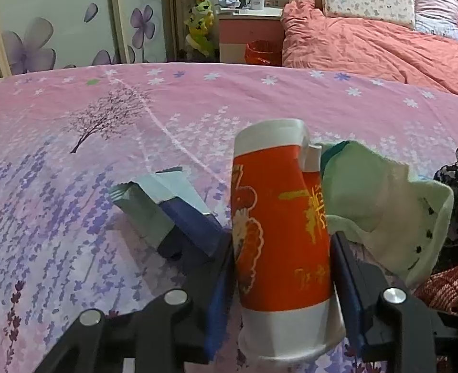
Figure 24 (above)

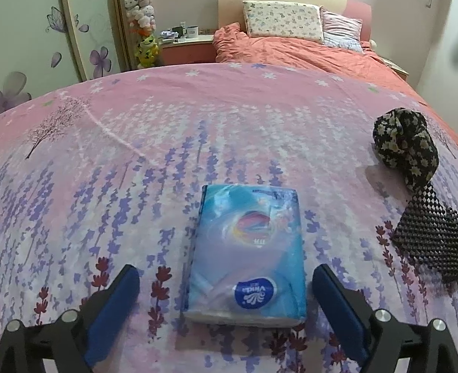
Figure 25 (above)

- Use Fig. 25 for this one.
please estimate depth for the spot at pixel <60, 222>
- 134 millimetres
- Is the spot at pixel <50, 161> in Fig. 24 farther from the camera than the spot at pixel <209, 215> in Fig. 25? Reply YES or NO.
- YES
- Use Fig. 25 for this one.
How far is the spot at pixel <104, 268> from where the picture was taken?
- 114 millimetres
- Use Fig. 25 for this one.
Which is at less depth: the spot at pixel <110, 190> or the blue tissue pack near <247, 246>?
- the blue tissue pack near <247, 246>
